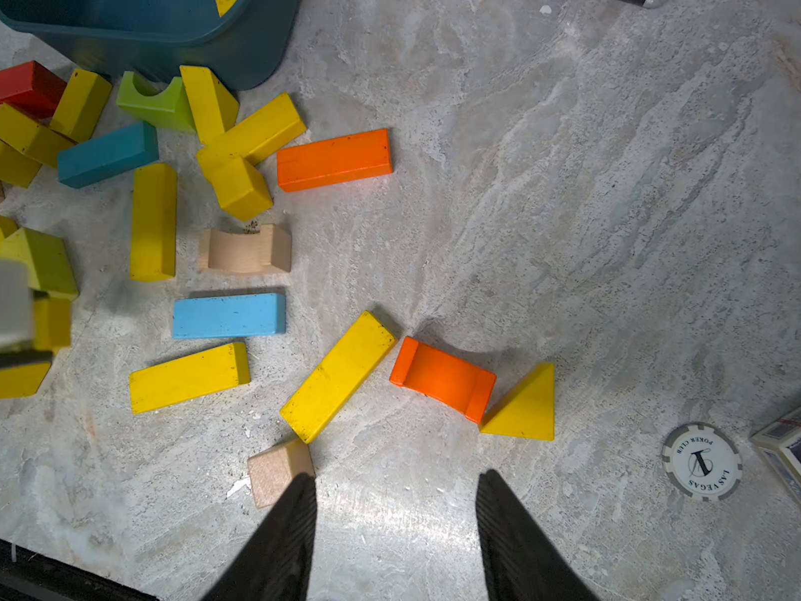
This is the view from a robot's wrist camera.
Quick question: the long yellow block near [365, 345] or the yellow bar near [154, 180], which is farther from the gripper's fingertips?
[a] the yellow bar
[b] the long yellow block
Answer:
a
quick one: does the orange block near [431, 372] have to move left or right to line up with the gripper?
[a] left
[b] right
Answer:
a
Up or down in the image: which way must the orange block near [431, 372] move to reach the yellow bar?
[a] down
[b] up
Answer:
b
